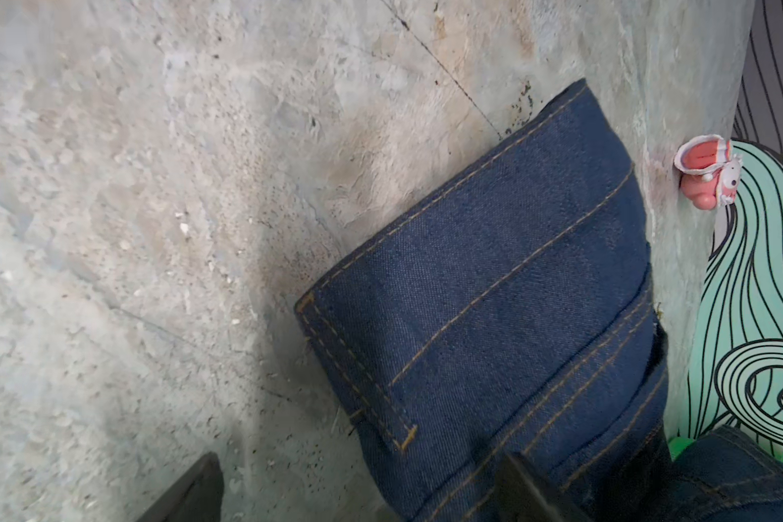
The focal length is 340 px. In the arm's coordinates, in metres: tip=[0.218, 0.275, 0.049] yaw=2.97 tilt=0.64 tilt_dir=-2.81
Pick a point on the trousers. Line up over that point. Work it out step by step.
Trousers: at (516, 303)
Going straight down, the gripper lands at: (293, 404)
Error right in the image ≈ 0.071 m
Error up in the image ≈ 0.035 m
Image right, in the arm's axes = (cos(yaw), sin(yaw)) = (cos(2.97), sin(2.97)) = (-0.985, 0.171)
Image up, in the arm's axes = (-sin(yaw), cos(yaw)) = (-0.171, -0.985)
Move = error right · image right + error up · image up = 0.071 · (-0.985, 0.171) + 0.035 · (-0.171, -0.985) = (-0.076, -0.022) m
Goal = tip + move = (0.218, 0.275) + (-0.076, -0.022) = (0.142, 0.253) m
Length of the move = √((-0.076)² + (-0.022)²) = 0.079 m
Lined up to begin with (within 0.02 m)? 0.079 ≥ 0.02, so no
